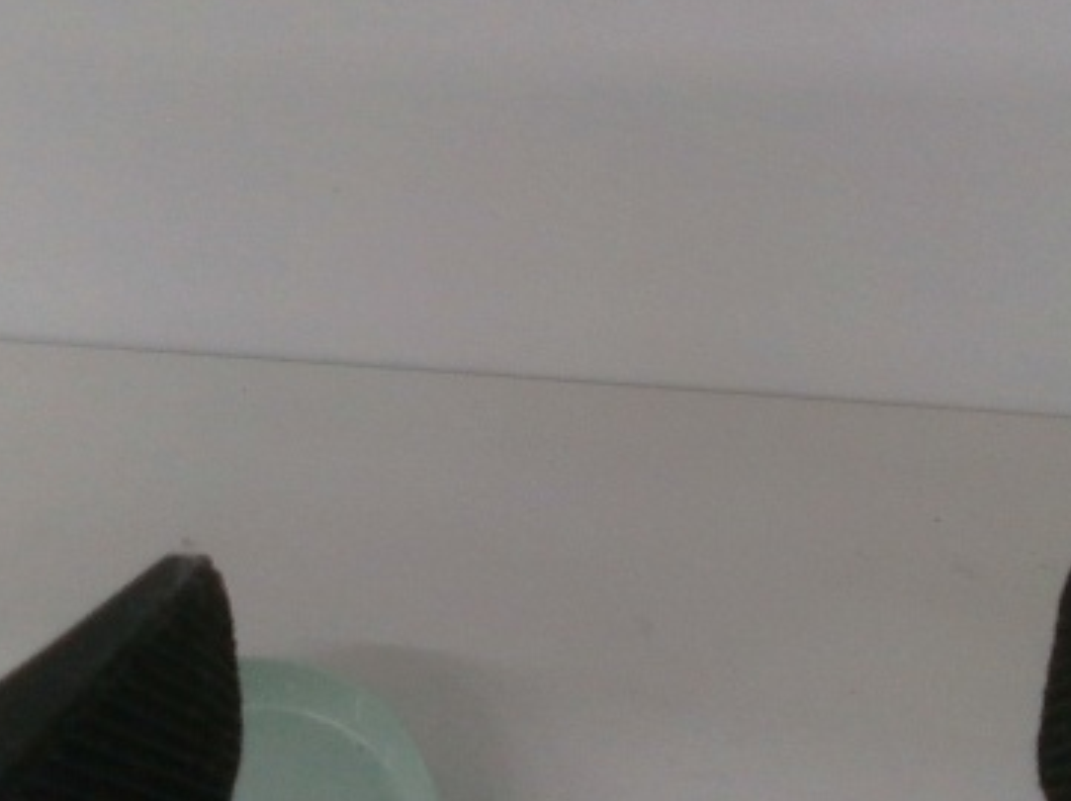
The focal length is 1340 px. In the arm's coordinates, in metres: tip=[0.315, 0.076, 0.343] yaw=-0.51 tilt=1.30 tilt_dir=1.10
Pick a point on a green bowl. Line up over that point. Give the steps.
Green bowl: pixel (333, 763)
Where the gripper would land: below the picture
Gap right in the picture ≈ -0.140 m
Gap up in the picture ≈ 0.232 m
Picture right, in the arm's axes = (cos(yaw), sin(yaw)) = (cos(-0.51), sin(-0.51)) = (0.873, -0.488)
Picture up, in the arm's axes = (-sin(yaw), cos(yaw)) = (0.488, 0.873)
Move = gap right × picture right + gap up × picture up = -0.140 × (0.873, -0.488) + 0.232 × (0.488, 0.873) = (-0.009, 0.271) m
New position = tip + move = (0.315, 0.076) + (-0.009, 0.271) = (0.306, 0.347) m
Distance to move = √((-0.009)² + 0.271²) = 0.271 m
Already lined up (within 0.02 m)? 0.271 ≥ 0.02, so no
